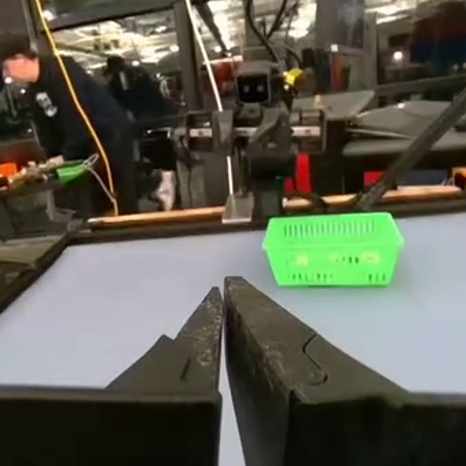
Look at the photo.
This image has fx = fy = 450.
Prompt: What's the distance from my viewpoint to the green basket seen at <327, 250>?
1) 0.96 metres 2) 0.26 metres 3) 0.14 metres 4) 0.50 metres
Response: 4

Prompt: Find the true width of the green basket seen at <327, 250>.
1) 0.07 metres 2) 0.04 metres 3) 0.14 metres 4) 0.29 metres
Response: 3

